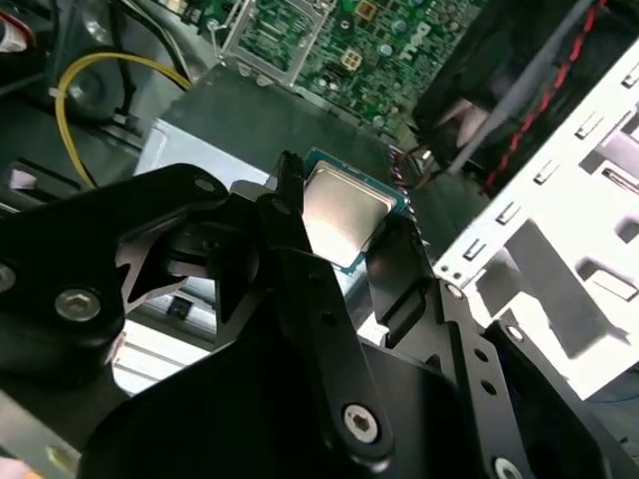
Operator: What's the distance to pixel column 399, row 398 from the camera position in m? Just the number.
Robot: 0.082
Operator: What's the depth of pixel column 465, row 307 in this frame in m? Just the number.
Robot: 0.117
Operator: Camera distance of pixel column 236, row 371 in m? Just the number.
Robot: 0.071
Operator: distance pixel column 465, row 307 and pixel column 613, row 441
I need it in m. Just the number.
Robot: 0.041
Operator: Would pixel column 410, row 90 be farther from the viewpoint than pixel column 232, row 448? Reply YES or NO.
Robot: YES
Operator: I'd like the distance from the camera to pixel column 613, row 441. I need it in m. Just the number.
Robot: 0.093
